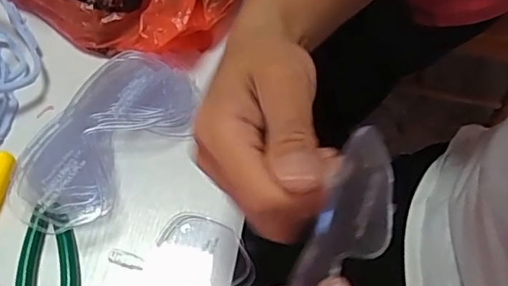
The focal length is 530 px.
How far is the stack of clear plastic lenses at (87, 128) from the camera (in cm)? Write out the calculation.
Opposite edges: (21, 220), (183, 70)
True size ≈ 16.2 cm
Size in the image = √((183 - 21)² + (220 - 70)²) = 221 px
Distance = focal length × true size / size in the image = 530 × 16.2 / 221 = 38.9 cm
